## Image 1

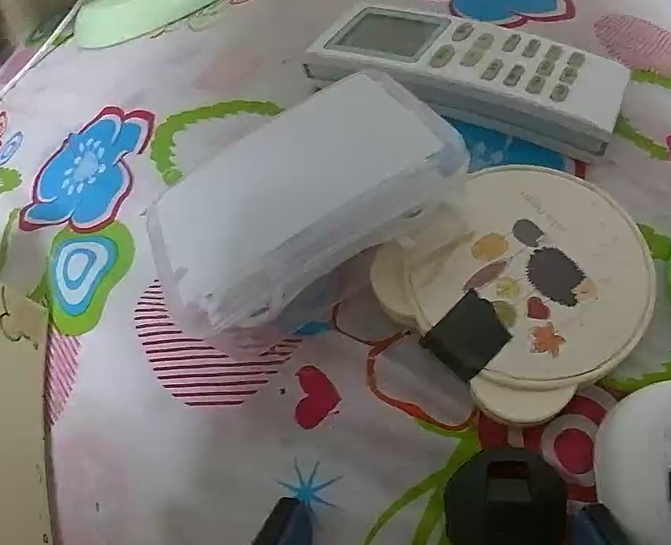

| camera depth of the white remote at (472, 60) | 16 cm |
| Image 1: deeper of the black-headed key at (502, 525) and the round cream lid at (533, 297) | the round cream lid |
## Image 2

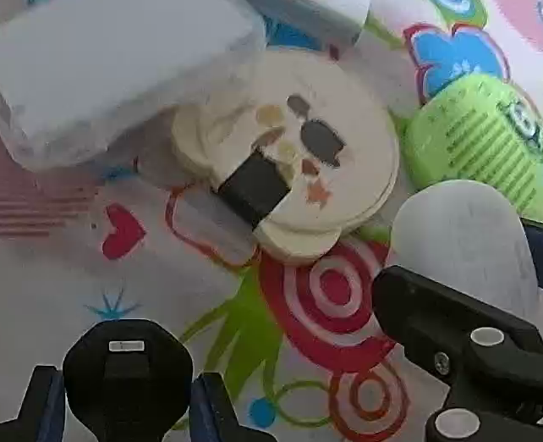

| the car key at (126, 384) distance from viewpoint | 11 cm |
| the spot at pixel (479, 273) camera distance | 13 cm |
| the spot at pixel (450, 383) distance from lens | 10 cm |
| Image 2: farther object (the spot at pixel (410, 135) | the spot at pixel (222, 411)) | the spot at pixel (410, 135) |
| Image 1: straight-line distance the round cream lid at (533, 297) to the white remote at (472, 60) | 9 cm |
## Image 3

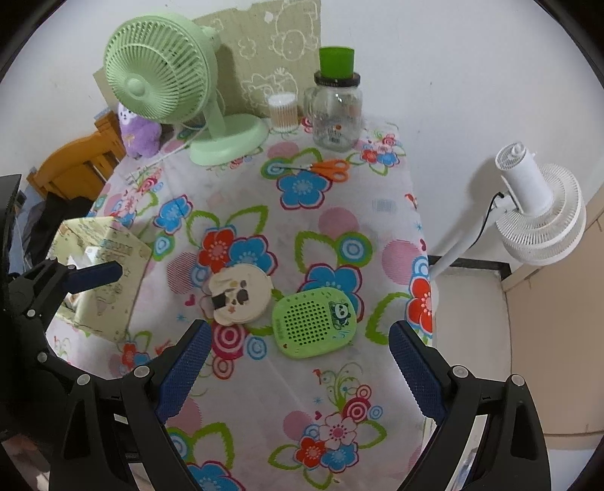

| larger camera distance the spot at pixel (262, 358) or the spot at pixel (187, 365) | the spot at pixel (262, 358) |
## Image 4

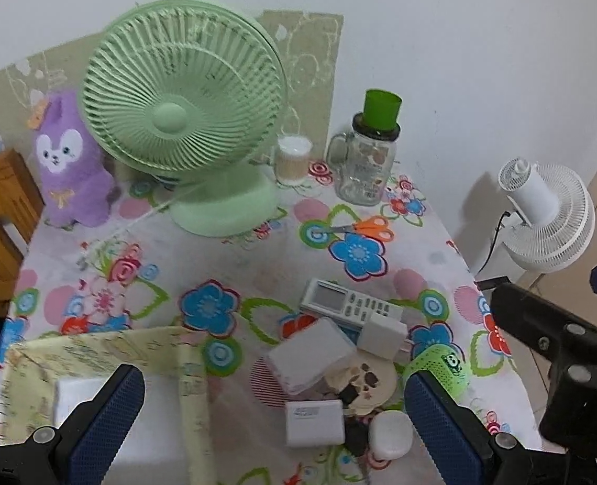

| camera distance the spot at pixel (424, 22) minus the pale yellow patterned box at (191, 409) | 22 cm |
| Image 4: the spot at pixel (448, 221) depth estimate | 86 cm |
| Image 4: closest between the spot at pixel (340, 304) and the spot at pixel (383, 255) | the spot at pixel (340, 304) |
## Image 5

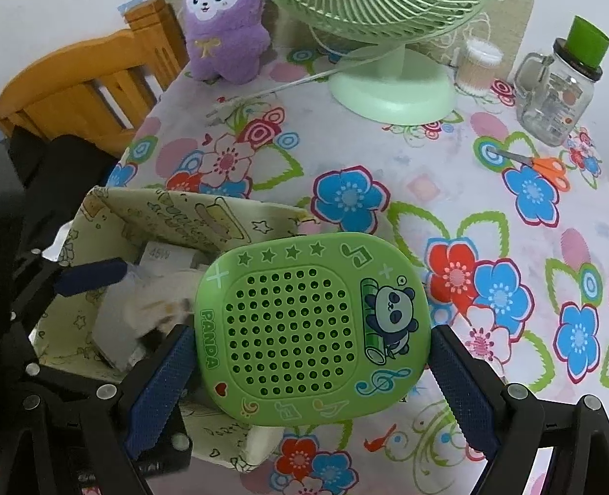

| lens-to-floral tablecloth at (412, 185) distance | 29 cm |
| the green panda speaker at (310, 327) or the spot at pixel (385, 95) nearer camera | the green panda speaker at (310, 327) |
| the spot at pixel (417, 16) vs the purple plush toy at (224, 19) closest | the spot at pixel (417, 16) |
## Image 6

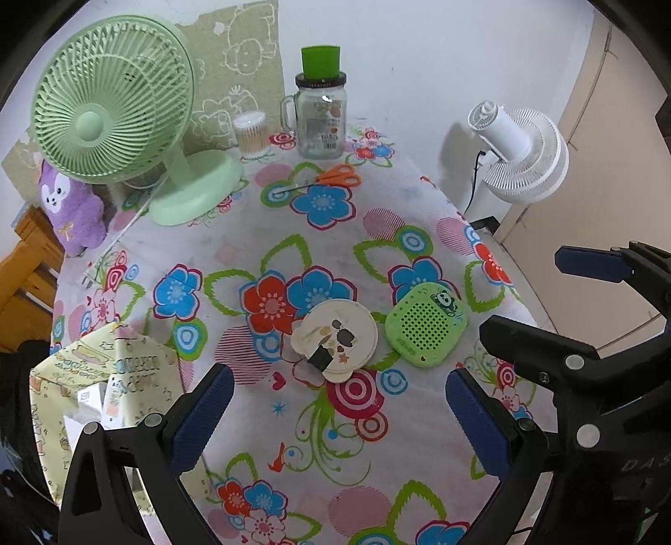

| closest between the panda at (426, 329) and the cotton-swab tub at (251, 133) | the panda |
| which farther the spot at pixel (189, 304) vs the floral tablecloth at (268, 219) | the floral tablecloth at (268, 219) |
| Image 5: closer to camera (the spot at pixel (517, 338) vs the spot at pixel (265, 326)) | the spot at pixel (265, 326) |
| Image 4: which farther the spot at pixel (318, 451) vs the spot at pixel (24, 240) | the spot at pixel (24, 240) |
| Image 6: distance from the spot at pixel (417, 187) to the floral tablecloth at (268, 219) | 22 cm |
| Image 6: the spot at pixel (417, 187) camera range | 35 cm |
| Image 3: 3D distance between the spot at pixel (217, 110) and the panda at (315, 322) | 40 cm |
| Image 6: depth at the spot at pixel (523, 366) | 7 cm |
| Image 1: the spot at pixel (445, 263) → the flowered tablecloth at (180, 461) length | 10 cm |
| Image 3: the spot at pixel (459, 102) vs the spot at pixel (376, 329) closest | the spot at pixel (376, 329) |
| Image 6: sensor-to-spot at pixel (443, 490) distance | 18 cm |
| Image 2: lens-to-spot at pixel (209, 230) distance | 16 cm |
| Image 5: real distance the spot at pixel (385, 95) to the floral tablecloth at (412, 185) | 13 cm |
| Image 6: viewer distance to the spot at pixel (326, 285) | 27 cm |
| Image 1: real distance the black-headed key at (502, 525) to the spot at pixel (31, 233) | 22 cm |
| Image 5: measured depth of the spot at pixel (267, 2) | 34 cm |
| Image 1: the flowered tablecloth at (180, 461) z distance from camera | 13 cm |
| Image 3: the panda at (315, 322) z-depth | 24 cm |
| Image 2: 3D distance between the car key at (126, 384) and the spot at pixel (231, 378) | 5 cm |
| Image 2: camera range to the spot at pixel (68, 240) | 15 cm |
